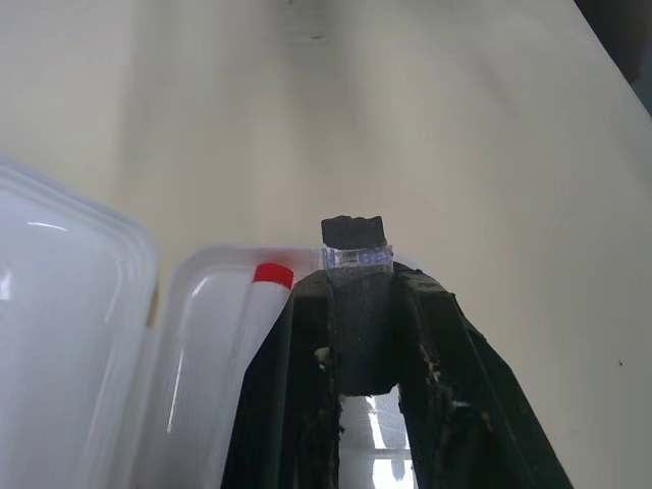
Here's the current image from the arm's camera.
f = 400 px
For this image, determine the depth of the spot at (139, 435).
13.4 centimeters
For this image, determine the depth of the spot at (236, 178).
19.1 centimeters
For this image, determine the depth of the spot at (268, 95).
22.2 centimeters
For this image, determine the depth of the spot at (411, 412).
7.5 centimeters
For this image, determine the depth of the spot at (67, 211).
17.5 centimeters
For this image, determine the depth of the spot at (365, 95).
22.6 centimeters
